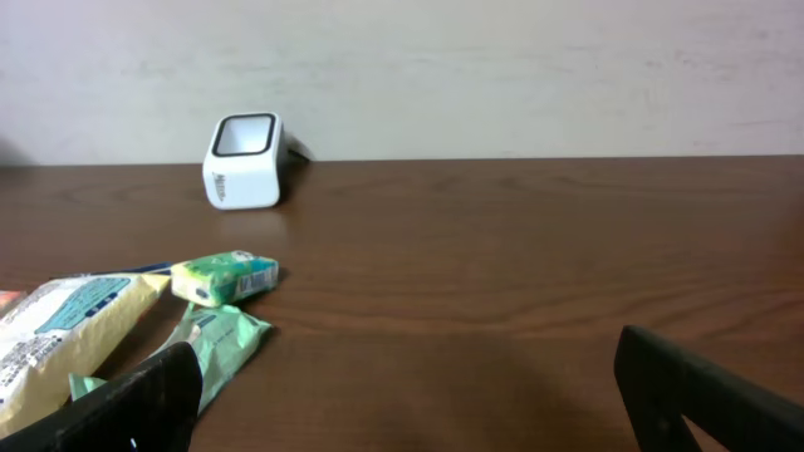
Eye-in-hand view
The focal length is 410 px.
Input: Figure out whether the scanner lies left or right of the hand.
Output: left
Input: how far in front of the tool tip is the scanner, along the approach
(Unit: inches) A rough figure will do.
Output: around 15 in
